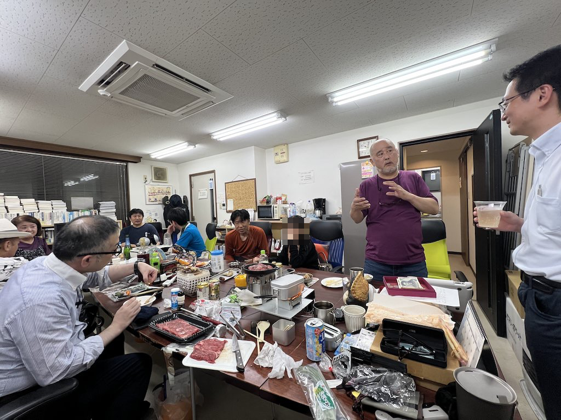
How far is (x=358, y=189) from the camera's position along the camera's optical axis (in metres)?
2.02

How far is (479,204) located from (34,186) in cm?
674

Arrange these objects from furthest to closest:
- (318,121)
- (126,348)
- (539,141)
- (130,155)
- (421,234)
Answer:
1. (130,155)
2. (318,121)
3. (126,348)
4. (421,234)
5. (539,141)

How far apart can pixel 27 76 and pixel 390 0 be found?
3348 mm

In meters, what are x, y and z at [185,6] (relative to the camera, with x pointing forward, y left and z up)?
(1.57, 0.67, 1.44)

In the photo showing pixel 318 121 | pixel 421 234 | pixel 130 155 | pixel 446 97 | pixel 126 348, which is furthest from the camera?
pixel 130 155

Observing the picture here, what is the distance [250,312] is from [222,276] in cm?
75

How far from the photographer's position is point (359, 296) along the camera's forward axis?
4.11 ft

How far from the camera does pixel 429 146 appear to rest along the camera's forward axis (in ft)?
17.1

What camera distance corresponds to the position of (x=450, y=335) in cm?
82

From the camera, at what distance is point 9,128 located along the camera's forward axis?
3.46 metres

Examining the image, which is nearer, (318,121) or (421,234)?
(421,234)

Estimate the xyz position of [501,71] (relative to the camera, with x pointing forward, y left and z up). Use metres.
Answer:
(2.48, -2.47, 1.56)

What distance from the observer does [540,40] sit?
6.55 ft

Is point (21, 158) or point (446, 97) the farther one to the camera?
point (21, 158)

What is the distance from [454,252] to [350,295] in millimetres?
6328

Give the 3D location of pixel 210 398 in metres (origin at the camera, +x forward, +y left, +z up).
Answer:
(1.68, 0.53, -1.43)

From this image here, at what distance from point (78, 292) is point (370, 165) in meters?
3.70

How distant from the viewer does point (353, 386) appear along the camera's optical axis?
2.44 feet

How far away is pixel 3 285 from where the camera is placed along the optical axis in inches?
64.6

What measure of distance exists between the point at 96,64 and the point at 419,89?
357 centimetres

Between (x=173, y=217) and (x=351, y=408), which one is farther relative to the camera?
(x=173, y=217)

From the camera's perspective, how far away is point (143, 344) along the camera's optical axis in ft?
7.82
